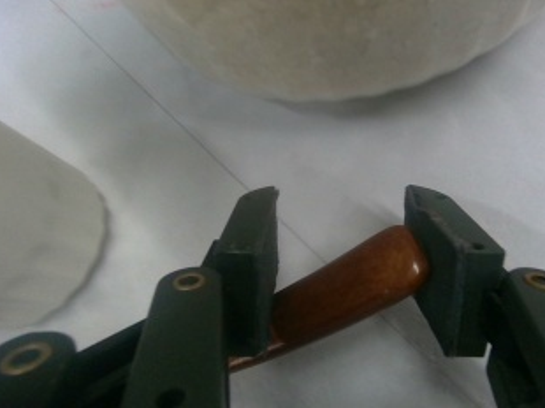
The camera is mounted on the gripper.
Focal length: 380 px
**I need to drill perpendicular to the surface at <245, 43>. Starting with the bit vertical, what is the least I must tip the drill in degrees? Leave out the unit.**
86

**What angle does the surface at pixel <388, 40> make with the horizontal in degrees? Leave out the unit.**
85

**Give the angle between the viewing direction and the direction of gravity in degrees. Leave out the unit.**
29

